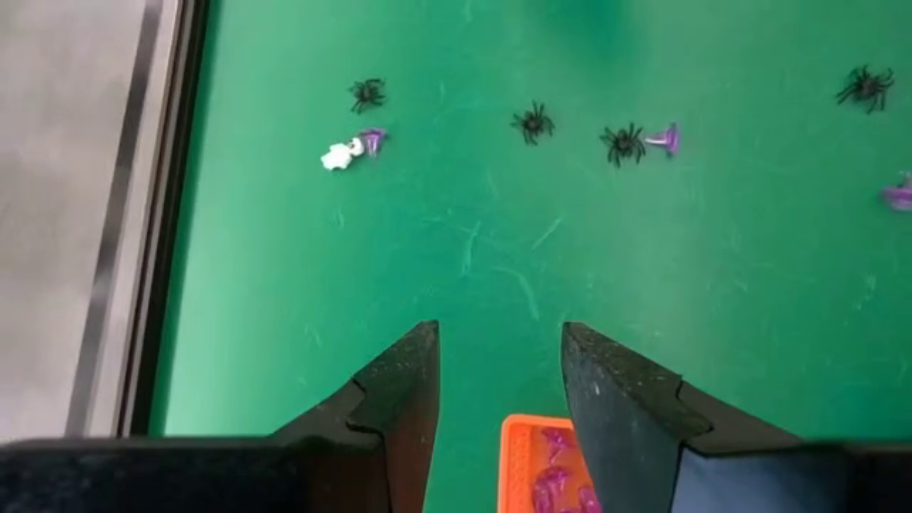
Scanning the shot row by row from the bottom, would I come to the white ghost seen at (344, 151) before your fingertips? No.
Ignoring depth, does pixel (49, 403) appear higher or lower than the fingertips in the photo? Lower.
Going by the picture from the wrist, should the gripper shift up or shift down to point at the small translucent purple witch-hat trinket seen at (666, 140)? up
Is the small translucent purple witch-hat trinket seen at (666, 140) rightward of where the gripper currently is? Yes.
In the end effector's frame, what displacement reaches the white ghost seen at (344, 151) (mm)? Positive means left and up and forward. (+106, +10, +288)
